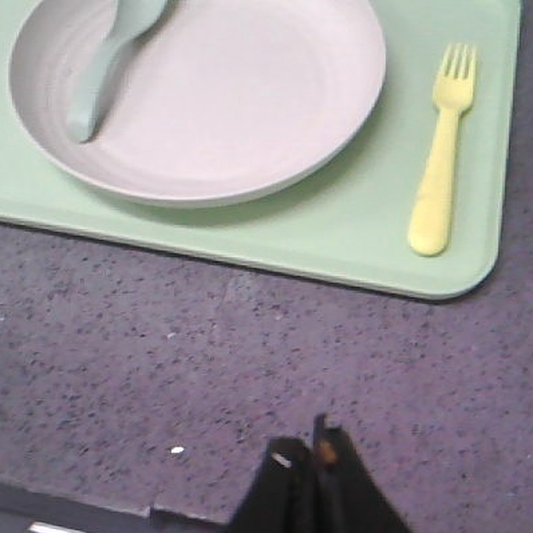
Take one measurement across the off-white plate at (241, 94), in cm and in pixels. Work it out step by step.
Physical size ≈ 20.7 cm
Edge pixels: (14, 103), (374, 103)
Apparent size = 374 − 14 = 360 px
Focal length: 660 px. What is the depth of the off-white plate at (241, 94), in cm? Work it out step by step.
Distance from the camera = focal length × physical size / apparent size = 660 × 20.7 / 360 = 38.0 cm
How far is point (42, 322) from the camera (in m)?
0.34
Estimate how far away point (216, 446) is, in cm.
31.1
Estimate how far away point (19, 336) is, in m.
0.34
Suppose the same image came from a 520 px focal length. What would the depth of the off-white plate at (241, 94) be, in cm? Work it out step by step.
Distance from the camera = focal length × physical size / apparent size = 520 × 20.7 / 360 = 29.9 cm
